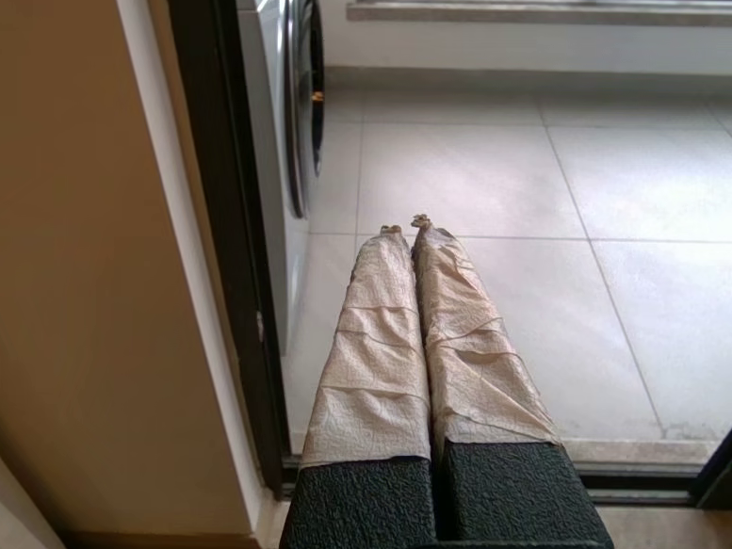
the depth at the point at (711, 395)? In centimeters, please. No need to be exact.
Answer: approx. 123cm
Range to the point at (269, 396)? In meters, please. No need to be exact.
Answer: approx. 0.82m
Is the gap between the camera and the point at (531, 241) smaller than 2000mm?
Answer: yes
